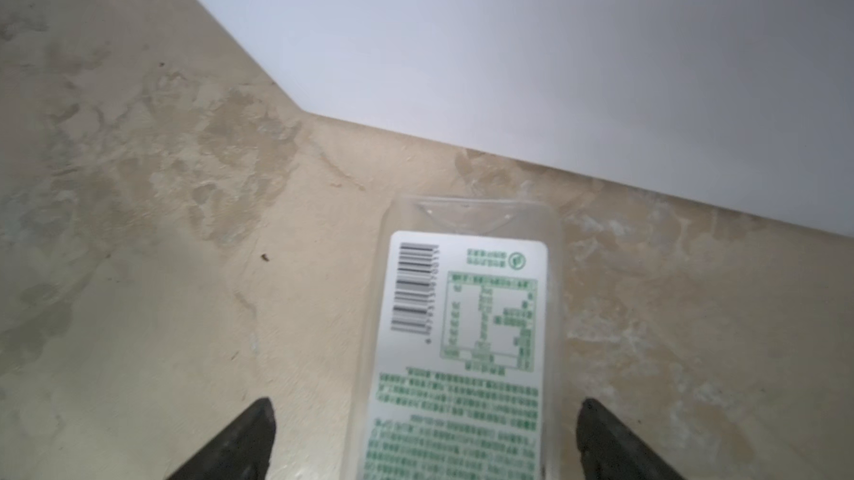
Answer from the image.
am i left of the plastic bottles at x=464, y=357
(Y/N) Y
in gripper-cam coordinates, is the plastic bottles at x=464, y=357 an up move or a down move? up
